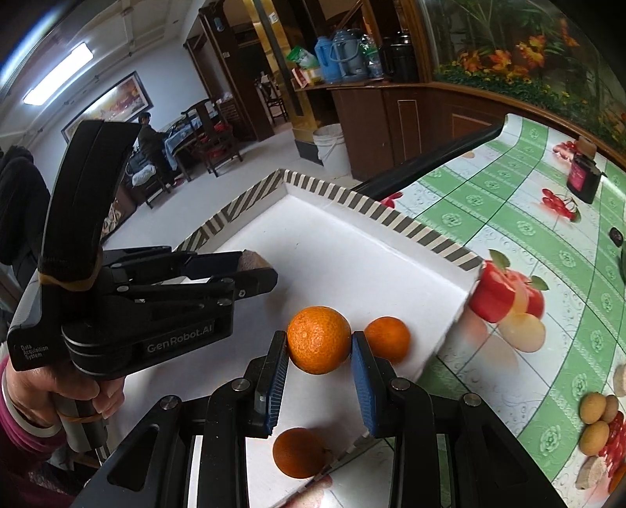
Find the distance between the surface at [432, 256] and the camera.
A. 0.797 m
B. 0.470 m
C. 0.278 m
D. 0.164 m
D
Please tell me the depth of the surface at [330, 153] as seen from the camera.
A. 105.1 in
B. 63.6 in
B
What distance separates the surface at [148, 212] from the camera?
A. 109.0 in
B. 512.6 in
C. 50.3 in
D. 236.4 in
A
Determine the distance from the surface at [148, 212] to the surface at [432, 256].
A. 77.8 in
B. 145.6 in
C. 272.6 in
B
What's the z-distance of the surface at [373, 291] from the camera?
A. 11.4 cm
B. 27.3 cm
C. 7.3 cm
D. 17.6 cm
D
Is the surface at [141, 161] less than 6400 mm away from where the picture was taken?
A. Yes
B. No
A
